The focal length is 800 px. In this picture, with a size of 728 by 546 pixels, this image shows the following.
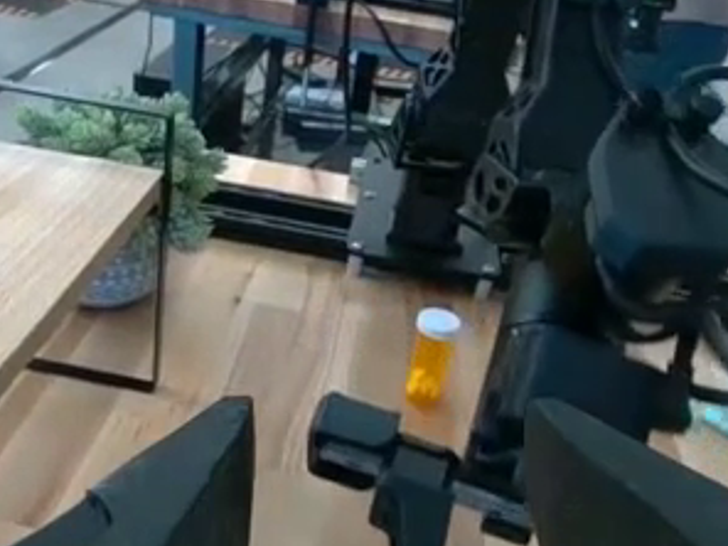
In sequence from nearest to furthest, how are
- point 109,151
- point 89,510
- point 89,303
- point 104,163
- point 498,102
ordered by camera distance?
point 89,510 → point 104,163 → point 109,151 → point 89,303 → point 498,102

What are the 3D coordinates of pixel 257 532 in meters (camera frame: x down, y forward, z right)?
(0.134, 0.405, -0.055)

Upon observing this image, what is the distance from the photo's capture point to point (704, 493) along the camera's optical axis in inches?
3.04

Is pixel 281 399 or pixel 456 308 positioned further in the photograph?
pixel 456 308

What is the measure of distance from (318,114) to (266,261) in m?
2.289

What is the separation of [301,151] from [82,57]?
139.4 cm

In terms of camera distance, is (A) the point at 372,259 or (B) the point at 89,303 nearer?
(B) the point at 89,303

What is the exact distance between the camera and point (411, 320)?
610mm

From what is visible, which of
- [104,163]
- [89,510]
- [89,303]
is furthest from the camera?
[89,303]

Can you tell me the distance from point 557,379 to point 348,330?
29.0 cm

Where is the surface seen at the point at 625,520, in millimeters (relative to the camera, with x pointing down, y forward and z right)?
(25, 79, 26)

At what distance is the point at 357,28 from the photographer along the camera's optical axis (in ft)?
5.404

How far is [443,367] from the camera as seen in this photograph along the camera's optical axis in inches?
20.19

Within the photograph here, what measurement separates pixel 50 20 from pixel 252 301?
12.854 ft

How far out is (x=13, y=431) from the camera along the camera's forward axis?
43.8cm

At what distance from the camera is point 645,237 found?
28.1 centimetres

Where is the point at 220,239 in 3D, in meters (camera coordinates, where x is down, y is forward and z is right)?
(-0.028, 0.673, -0.122)

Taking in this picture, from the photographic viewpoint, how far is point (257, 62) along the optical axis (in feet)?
9.080

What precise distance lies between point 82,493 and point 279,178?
1.430 feet

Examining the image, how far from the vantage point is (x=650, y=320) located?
1.015ft

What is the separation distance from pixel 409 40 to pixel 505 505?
1.394m

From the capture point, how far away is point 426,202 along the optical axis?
651mm

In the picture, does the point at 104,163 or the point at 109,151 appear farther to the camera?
the point at 109,151
